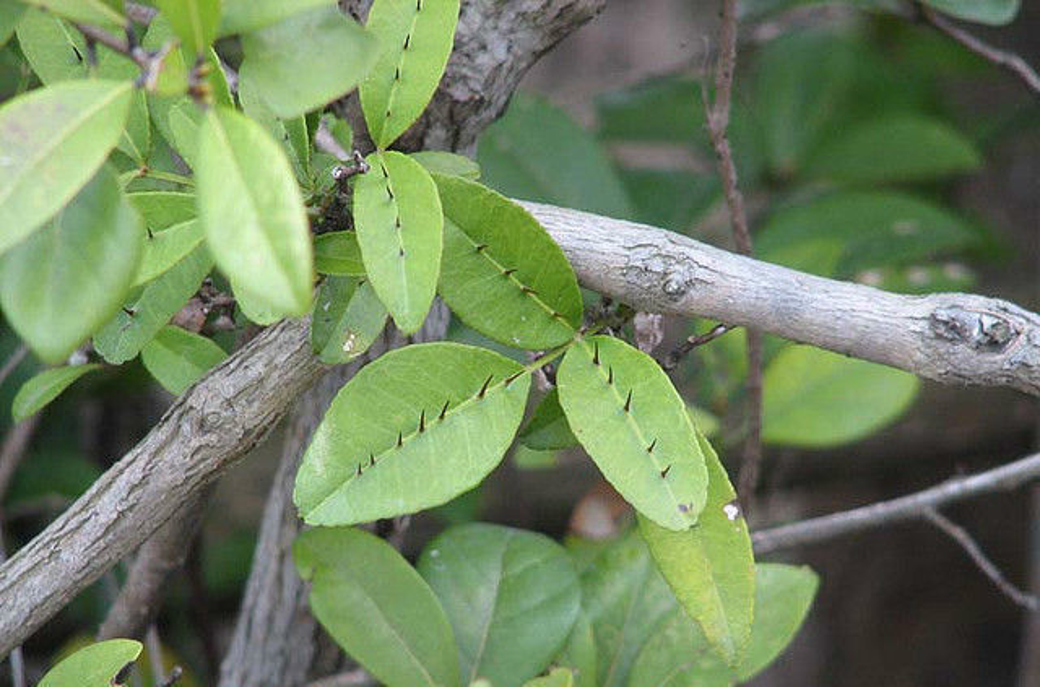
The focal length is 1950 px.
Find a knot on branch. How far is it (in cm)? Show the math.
Position in the image: (974, 328)
Opposite edges: (930, 320), (1018, 337)
Apparent size = sqrt((1018 - 930)^2 + (337 - 320)^2) = 90 px
True size ≈ 2.2 cm
Depth = focal length * true size / apparent size = 1950 * 2.2 / 90 = 47.7 cm
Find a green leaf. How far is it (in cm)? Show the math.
Position in the image: (410, 434)
Opposite edges: (296, 504), (520, 367)
Apparent size = sqrt((520 - 296)^2 + (504 - 367)^2) = 263 px
True size ≈ 6.6 cm
Depth = focal length * true size / apparent size = 1950 * 6.6 / 263 = 48.9 cm
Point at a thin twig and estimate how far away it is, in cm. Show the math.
Position in the image: (982, 559)
Opposite edges: (928, 509), (1035, 609)
Apparent size = sqrt((1035 - 928)^2 + (609 - 509)^2) = 146 px
True size ≈ 4.9 cm
Depth = focal length * true size / apparent size = 1950 * 4.9 / 146 = 65.4 cm
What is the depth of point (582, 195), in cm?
87.2
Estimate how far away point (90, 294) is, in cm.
42.3
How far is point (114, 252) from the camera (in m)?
0.425
